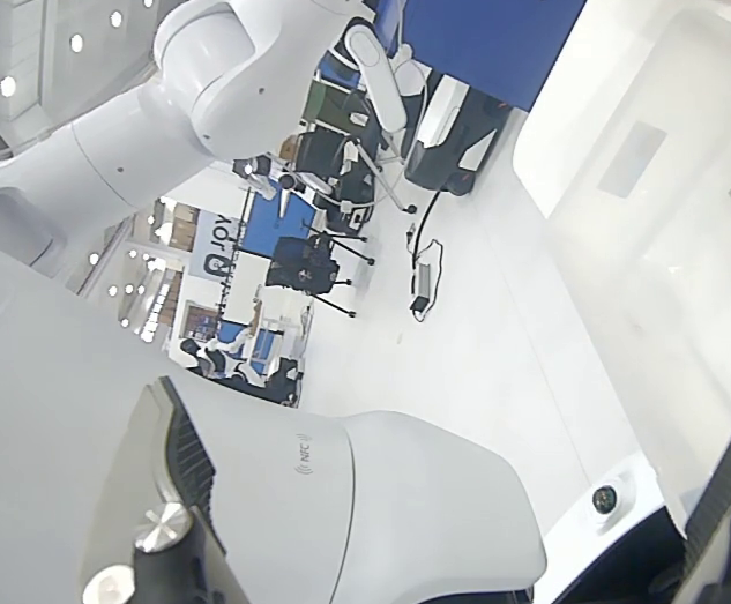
(1) At what distance from the camera does pixel x=574, y=110 appear?
(A) 88.6 inches
(B) 58.0 inches
(C) 24.9 inches
(D) 38.0 inches
Solution: (C) 24.9 inches
(2) Estimate how far from the lens pixel x=530, y=260 is.
(A) 81.8 inches
(B) 153.2 inches
Solution: (A) 81.8 inches
(3) i need the depth for pixel x=304, y=483
(A) 16.1 inches
(B) 9.5 inches
Solution: (A) 16.1 inches
(4) Estimate the camera's range to pixel x=598, y=60.
(A) 24.2 inches
(B) 40.3 inches
(C) 67.2 inches
Solution: (A) 24.2 inches
(5) What's the distance from my viewpoint to pixel x=82, y=96?
(A) 247.2 inches
(B) 499.0 inches
(C) 2034.0 inches
(D) 1007.5 inches
Solution: (A) 247.2 inches
(6) Could you figure out which of pixel x=139, y=430 and pixel x=459, y=386 is farther away?
(A) pixel x=459, y=386
(B) pixel x=139, y=430
Solution: (A) pixel x=459, y=386
(7) If you stretched a string from pixel x=82, y=96 straight to pixel x=598, y=60, how long would it be?
(A) 83.7 inches
(B) 46.9 inches
(C) 266.8 inches
(D) 149.5 inches
Solution: (C) 266.8 inches
